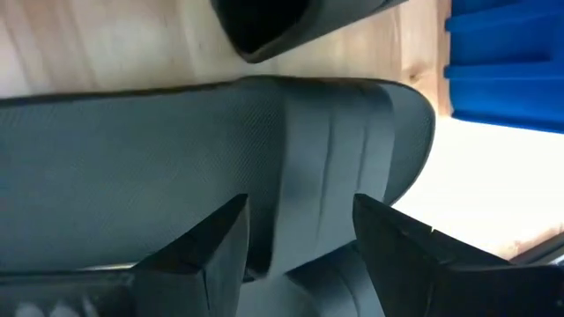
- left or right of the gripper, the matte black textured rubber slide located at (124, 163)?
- left
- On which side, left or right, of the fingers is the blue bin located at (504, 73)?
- right
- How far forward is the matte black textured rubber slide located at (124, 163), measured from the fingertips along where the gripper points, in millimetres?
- about 26 mm
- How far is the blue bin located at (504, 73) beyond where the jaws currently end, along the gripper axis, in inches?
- about 3.3 in
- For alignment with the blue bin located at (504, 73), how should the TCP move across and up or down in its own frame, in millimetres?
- right by 125 mm; up by 42 mm
